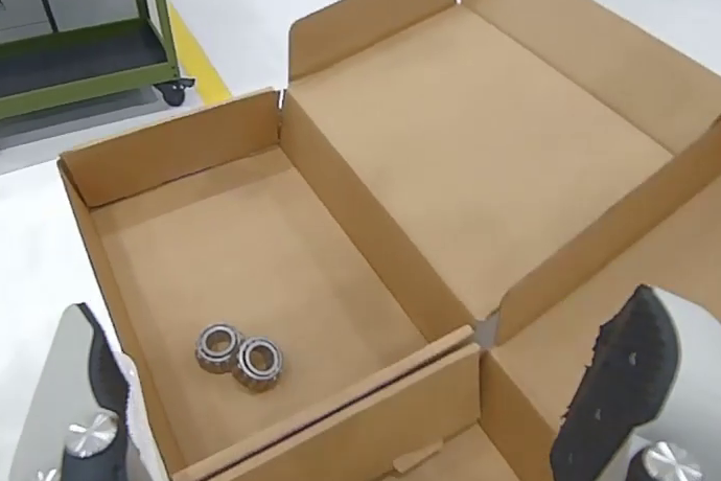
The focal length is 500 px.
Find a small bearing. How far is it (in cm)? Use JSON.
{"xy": [260, 357], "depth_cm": 37.1}
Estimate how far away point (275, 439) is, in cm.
27.8
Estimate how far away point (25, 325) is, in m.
0.398
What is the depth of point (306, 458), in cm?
28.3
